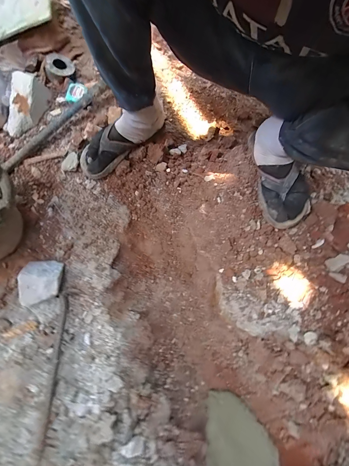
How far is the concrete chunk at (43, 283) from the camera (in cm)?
50.6
